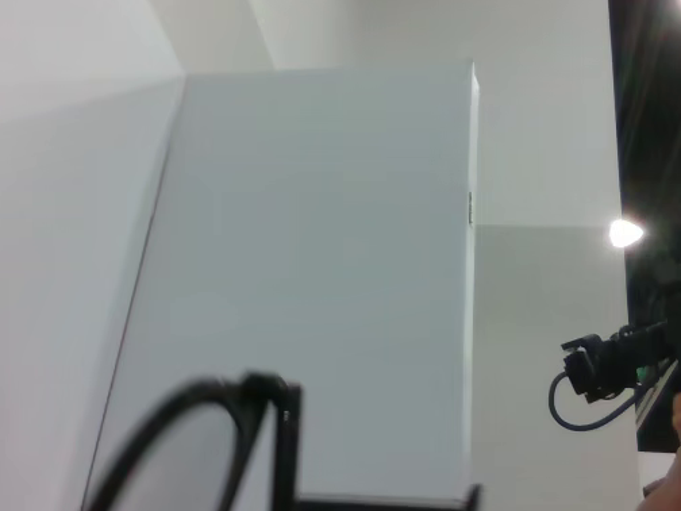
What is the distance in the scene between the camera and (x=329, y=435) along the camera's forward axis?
796 millimetres

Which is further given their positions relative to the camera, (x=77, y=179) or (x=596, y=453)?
(x=596, y=453)

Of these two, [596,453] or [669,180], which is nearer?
[596,453]

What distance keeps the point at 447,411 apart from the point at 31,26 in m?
0.52

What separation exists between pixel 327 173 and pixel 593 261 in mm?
1086

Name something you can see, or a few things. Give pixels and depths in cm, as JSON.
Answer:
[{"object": "white wall panel", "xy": [318, 271], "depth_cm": 89.3}]

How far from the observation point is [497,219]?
196.5 cm

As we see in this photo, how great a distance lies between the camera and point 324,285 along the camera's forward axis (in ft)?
2.89

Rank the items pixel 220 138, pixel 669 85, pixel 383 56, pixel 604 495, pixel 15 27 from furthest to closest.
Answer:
1. pixel 669 85
2. pixel 383 56
3. pixel 604 495
4. pixel 220 138
5. pixel 15 27

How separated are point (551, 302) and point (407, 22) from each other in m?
0.98

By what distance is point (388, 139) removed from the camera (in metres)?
0.97

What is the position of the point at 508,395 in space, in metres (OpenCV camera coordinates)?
(0.352, 0.294, 1.729)

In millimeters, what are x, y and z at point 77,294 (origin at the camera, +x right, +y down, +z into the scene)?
(-258, 38, 809)

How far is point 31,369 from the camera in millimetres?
730

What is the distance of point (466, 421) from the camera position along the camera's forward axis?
31.50 inches

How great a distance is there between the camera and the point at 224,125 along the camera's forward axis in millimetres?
1024

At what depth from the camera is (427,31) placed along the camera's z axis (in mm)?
2333

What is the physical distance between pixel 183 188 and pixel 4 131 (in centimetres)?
30.1
